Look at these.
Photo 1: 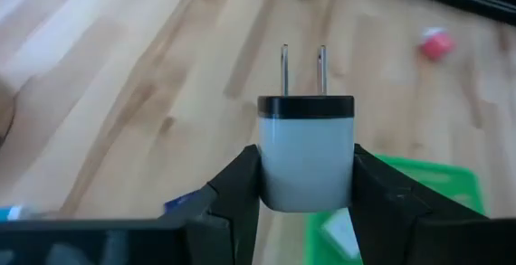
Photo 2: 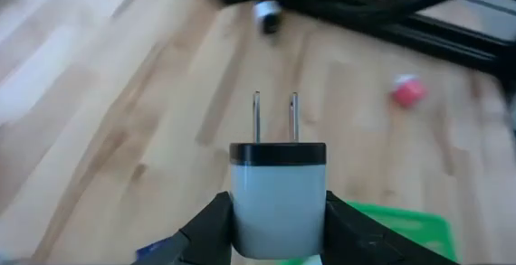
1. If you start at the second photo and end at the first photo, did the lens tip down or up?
Down.
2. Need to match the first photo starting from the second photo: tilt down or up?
Down.
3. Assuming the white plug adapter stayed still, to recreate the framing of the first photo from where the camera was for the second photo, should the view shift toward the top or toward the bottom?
Toward the bottom.
